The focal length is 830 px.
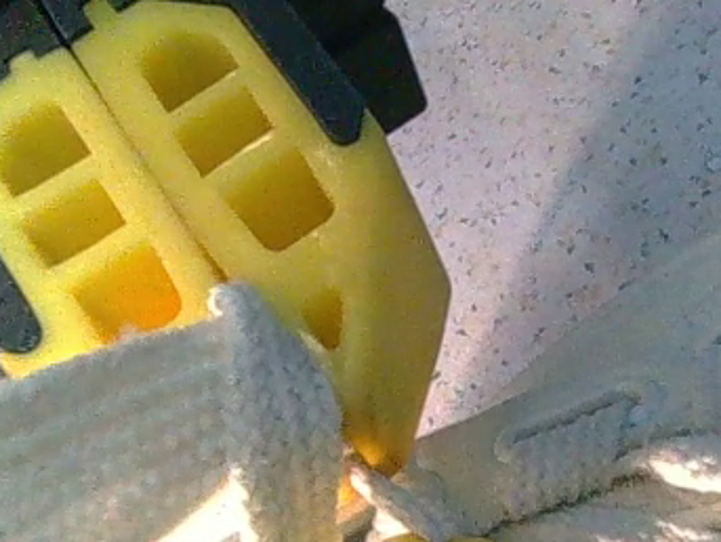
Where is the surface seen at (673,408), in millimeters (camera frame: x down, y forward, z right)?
(18, 104, 41)

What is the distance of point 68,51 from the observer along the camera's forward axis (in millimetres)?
110

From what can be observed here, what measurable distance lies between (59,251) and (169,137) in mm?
19

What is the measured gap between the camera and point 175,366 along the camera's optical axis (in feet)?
0.260

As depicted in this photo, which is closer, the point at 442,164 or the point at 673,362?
the point at 673,362

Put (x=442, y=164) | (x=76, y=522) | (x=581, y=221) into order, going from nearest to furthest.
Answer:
(x=76, y=522) → (x=581, y=221) → (x=442, y=164)

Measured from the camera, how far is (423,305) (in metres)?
0.103

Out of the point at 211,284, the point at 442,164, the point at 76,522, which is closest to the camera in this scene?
the point at 76,522

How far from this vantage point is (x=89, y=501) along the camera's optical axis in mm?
74

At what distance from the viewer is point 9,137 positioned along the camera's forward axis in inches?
4.13

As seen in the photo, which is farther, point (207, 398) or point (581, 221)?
point (581, 221)

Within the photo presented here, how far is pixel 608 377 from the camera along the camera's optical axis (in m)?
0.117

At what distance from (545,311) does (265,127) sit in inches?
4.84

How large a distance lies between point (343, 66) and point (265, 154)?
0.201 ft

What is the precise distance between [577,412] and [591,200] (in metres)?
0.110

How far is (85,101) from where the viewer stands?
4.12 inches

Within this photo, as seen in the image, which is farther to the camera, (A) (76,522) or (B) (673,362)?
(B) (673,362)

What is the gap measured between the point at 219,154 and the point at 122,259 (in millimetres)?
18

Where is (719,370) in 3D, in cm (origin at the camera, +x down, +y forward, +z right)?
(1.3, 10.5, 4.7)

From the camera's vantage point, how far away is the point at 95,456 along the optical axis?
0.243ft

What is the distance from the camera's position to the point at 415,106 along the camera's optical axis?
0.551ft

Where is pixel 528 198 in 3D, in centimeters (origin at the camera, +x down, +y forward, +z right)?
(-2.0, 23.0, 4.8)
